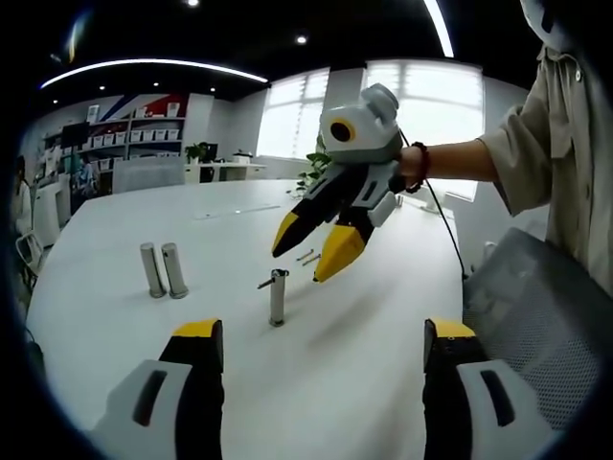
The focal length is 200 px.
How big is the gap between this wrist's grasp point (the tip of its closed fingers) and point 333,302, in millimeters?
139

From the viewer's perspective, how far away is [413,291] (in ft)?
0.97

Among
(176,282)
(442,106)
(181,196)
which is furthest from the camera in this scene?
(442,106)

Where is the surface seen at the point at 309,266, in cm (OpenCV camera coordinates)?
(-1.7, 5.4, 32.8)

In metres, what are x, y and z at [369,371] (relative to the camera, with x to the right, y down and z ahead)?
(0.045, 0.128, 0.153)

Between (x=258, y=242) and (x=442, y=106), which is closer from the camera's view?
(x=258, y=242)

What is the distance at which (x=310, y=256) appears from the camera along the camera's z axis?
1.191 feet

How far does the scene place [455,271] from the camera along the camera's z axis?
38.2 cm

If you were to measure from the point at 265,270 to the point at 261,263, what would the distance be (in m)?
0.02

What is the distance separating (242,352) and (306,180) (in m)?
0.84

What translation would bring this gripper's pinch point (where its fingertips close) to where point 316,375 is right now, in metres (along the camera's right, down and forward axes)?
(-0.007, 0.065, 0.030)

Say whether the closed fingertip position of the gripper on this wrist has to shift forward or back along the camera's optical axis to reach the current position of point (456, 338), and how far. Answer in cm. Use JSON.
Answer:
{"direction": "back", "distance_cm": 4.1}

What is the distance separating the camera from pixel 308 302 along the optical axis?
243 millimetres

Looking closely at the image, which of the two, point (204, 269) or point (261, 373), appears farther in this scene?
point (204, 269)

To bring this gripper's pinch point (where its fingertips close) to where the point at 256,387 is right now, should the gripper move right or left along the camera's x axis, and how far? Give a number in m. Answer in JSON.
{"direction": "left", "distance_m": 0.055}

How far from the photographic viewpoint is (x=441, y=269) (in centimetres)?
38.4

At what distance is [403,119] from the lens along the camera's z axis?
85.00 inches

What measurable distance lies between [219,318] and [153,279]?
0.10 m

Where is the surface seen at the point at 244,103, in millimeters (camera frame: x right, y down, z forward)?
(-1915, -3277, 4108)

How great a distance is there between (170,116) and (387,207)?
5479mm

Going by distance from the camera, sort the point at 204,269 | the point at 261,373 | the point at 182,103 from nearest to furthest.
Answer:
1. the point at 261,373
2. the point at 204,269
3. the point at 182,103

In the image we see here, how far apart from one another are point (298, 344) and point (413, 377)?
120 mm

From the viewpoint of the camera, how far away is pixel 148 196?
0.57 meters

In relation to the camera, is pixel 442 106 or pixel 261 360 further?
pixel 442 106

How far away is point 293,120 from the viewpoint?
3.32 m

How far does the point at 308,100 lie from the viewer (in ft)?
9.94

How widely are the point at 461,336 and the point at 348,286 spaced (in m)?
0.22
